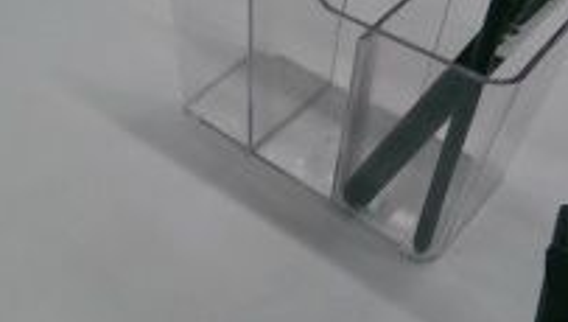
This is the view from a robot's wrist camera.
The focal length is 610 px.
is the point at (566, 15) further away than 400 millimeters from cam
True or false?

false

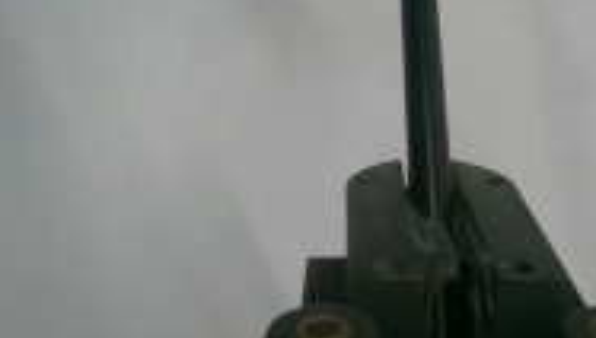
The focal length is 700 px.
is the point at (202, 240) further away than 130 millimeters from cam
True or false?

true

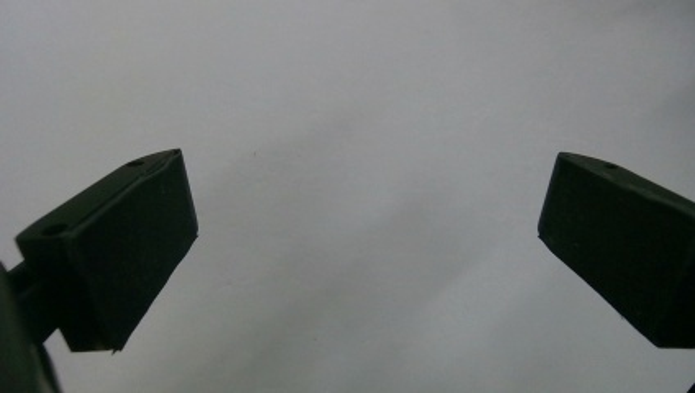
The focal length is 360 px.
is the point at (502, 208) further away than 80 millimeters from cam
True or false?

true

